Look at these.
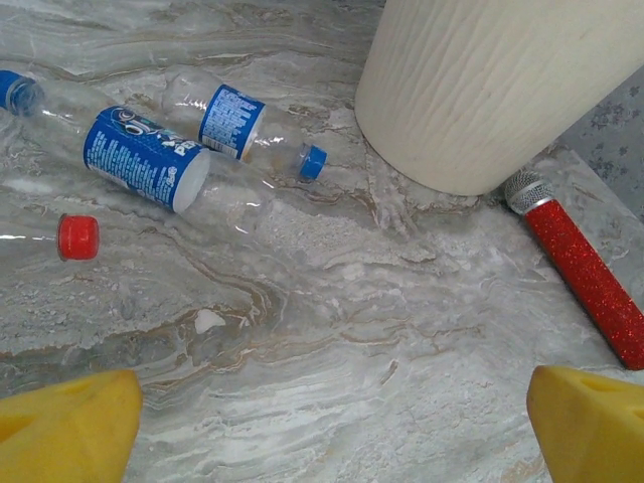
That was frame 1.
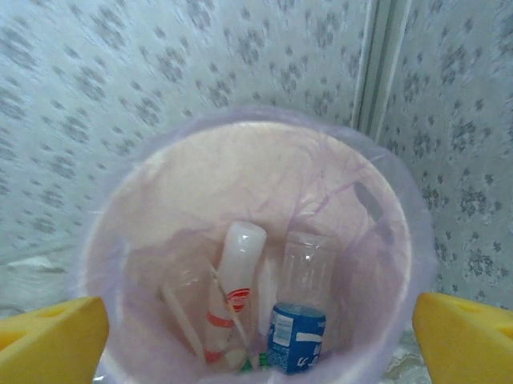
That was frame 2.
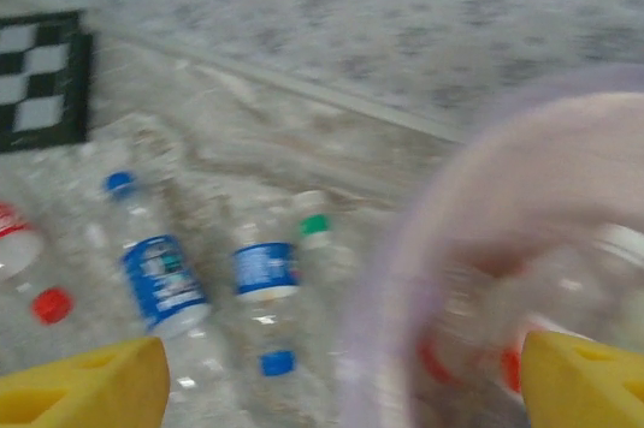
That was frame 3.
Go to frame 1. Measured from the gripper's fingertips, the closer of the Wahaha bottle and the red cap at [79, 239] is the red cap.
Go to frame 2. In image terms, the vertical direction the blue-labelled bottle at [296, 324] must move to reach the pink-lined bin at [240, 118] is up.
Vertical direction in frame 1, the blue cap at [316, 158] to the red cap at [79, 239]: down.
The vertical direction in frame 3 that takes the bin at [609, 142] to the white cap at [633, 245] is down.
